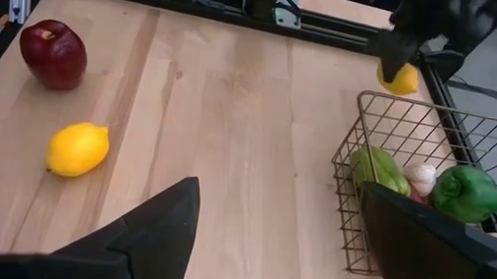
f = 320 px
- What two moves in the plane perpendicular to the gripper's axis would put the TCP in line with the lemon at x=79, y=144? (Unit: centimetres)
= 20.0 to the left, 7.2 down
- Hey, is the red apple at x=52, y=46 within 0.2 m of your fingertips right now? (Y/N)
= N.
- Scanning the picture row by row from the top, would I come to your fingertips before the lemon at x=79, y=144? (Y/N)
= N.
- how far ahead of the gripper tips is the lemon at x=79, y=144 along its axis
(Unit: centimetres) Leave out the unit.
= 22.0
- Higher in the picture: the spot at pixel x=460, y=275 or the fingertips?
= The fingertips.
